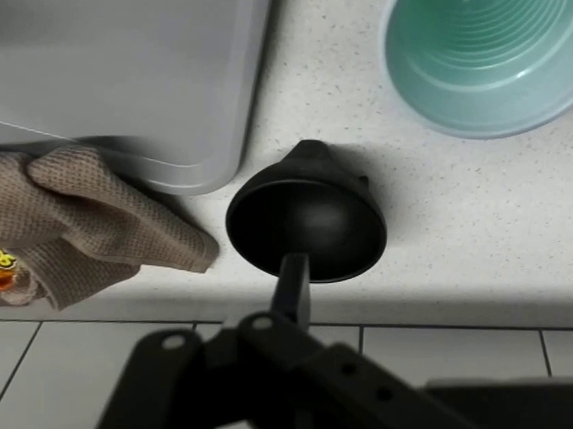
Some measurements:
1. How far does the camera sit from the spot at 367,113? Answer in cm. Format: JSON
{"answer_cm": 36}
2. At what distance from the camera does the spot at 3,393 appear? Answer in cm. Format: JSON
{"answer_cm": 61}
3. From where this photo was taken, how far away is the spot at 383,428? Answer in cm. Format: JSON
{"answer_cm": 8}
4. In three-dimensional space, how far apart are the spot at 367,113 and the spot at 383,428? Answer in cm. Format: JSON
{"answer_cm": 31}
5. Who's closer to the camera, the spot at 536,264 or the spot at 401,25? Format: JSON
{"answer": "spot at 401,25"}
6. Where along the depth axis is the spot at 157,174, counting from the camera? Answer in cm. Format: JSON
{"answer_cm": 43}
